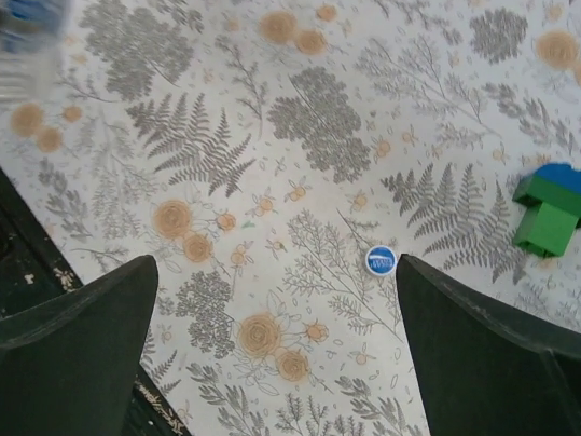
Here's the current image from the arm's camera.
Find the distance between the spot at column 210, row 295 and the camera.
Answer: 41.8 cm.
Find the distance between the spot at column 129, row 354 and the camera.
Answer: 12.2 cm.
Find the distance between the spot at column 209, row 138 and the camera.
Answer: 44.6 cm.
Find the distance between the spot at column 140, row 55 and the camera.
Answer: 47.1 cm.
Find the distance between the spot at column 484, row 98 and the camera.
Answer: 42.6 cm.
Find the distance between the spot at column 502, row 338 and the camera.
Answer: 7.9 cm.
